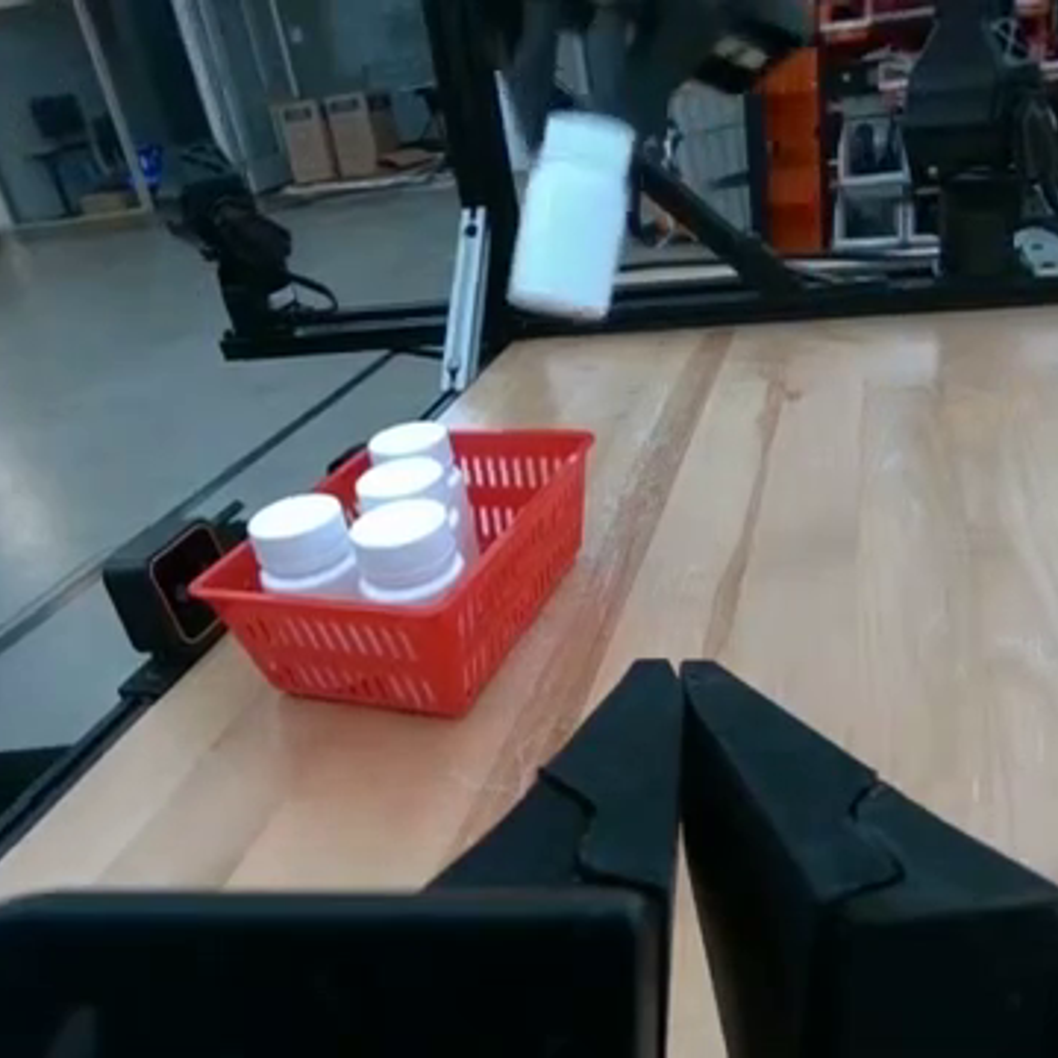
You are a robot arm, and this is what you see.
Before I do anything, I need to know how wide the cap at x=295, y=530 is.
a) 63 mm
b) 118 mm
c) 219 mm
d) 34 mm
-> d)
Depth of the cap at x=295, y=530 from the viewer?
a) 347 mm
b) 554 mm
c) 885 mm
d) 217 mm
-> a)
